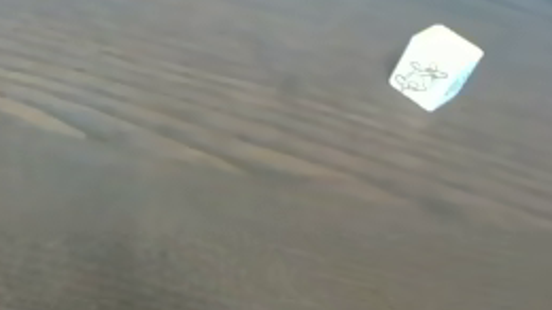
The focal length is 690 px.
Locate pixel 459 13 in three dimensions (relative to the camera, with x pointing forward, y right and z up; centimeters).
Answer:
(49.2, 11.5, 9.1)

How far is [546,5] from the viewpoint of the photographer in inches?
21.01

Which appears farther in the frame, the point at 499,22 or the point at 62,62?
the point at 499,22

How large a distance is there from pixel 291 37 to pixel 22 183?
0.196 metres

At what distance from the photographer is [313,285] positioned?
0.944 ft

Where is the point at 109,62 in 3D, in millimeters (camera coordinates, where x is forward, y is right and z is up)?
(349, -86, 48)

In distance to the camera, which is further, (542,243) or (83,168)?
(542,243)

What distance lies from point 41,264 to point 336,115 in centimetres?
18.1

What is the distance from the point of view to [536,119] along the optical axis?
42.4 cm

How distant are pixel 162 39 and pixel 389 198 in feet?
0.478

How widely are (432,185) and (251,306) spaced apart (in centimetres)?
12.7

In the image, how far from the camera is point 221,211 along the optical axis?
0.986 ft

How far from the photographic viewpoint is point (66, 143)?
0.300 metres

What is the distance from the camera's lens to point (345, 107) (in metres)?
0.380

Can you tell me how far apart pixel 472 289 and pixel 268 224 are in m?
0.091

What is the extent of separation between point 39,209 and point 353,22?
247mm

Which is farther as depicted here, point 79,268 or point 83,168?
point 83,168

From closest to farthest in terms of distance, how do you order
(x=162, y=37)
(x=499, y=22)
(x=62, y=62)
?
(x=62, y=62), (x=162, y=37), (x=499, y=22)

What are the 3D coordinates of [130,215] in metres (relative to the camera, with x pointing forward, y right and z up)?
(0.282, -0.061, -0.025)

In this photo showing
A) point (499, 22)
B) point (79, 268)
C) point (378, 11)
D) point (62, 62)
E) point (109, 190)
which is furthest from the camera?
point (499, 22)

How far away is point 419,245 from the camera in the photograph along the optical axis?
32.4cm

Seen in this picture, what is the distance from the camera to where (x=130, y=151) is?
309 millimetres

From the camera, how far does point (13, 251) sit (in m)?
0.251
